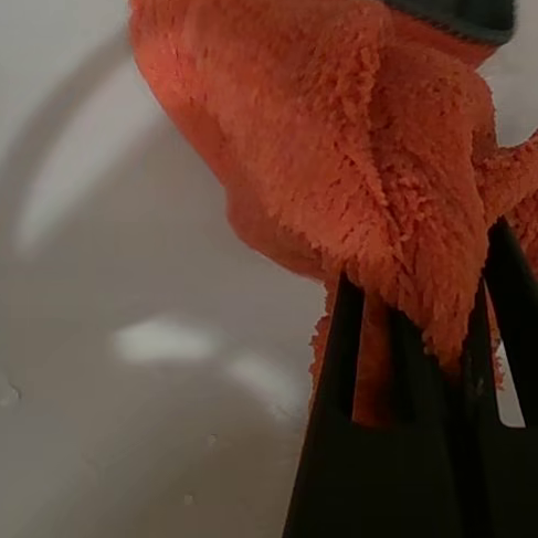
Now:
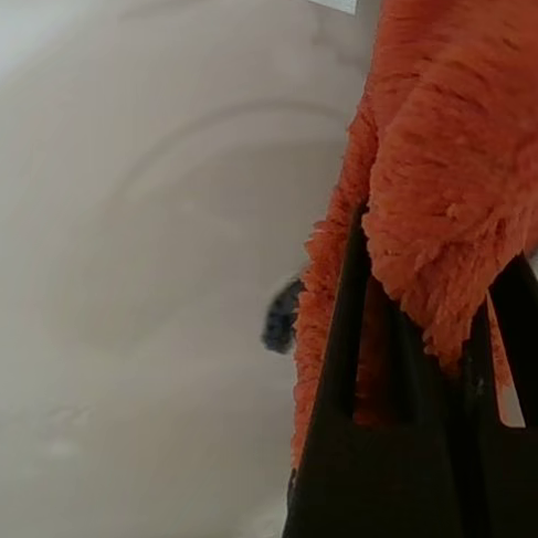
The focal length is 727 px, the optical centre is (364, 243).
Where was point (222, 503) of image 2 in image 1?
out of view
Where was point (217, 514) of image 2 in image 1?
out of view
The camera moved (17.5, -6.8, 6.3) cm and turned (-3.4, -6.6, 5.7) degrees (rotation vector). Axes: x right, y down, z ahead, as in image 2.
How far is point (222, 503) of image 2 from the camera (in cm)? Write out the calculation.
Match in image 1: out of view, so can't triangulate
Estimated depth: about 18.1 cm
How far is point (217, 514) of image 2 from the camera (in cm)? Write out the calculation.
Match in image 1: out of view, so can't triangulate
Estimated depth: about 18.2 cm
